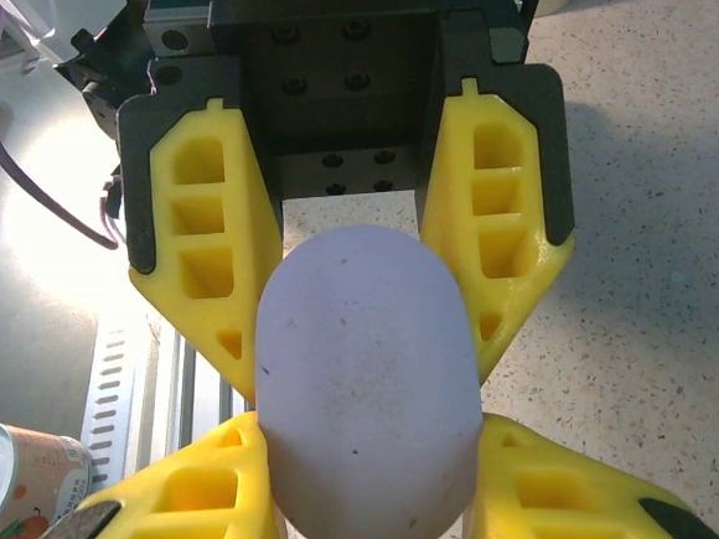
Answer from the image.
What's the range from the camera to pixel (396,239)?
I'd say 9 cm.
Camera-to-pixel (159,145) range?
It's roughly 10 cm from the lens.
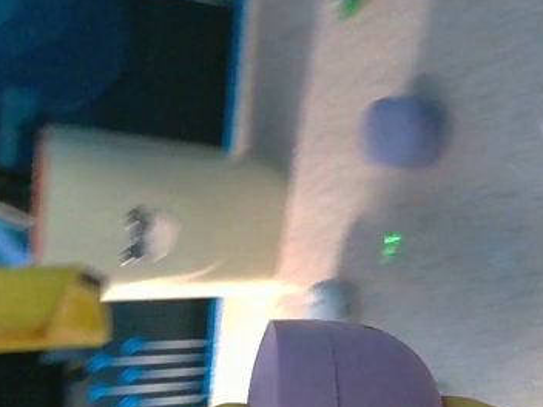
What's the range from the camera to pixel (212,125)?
I'd say 76 cm.
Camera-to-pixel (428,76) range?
It's roughly 35 cm from the lens.
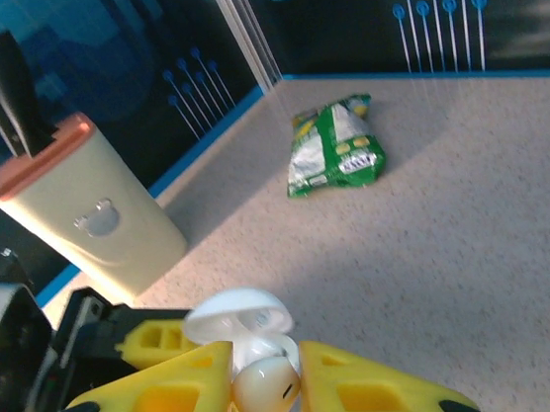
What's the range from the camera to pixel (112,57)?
I'd say 63 cm.
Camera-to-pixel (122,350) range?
It's roughly 17 cm from the lens.
